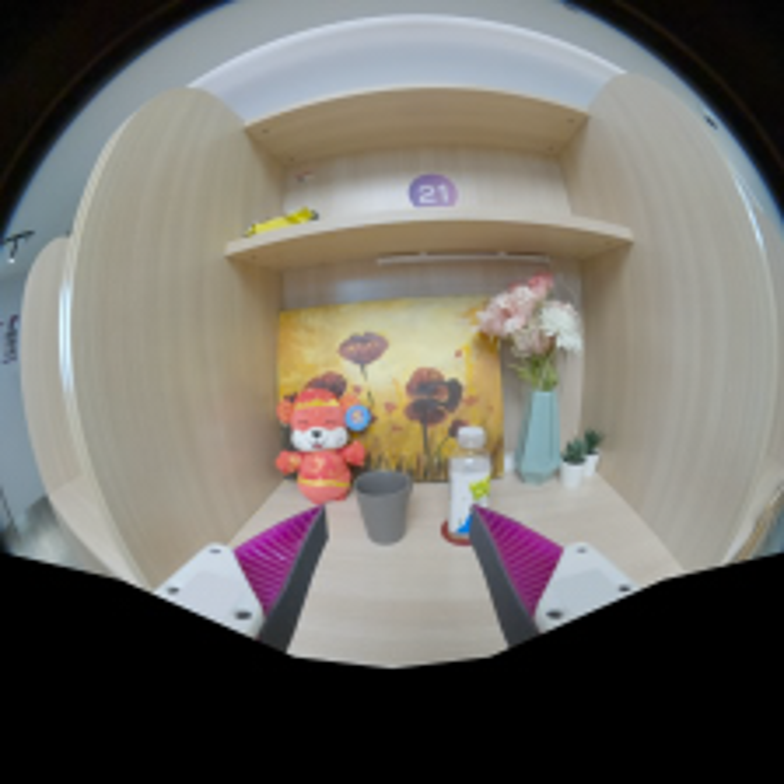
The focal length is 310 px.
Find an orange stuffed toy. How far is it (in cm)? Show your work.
Pixel: (316, 418)
Edge pixels: (295, 446), (362, 446)
Size in pixels = 362 - 295 = 67 px
Actual size ≈ 13.1 cm
Depth = focal length × actual size / size in pixels = 310 × 13.1 / 67 = 60.6 cm
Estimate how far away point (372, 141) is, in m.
0.567
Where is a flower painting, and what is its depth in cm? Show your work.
Pixel: (421, 372)
Edge pixels: (281, 390), (498, 390)
Size in pixels = 498 - 281 = 217 px
Actual size ≈ 48.5 cm
Depth = focal length × actual size / size in pixels = 310 × 48.5 / 217 = 69.3 cm
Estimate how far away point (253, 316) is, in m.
0.579
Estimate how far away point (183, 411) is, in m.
0.374
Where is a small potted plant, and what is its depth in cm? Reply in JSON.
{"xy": [572, 463], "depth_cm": 55.3}
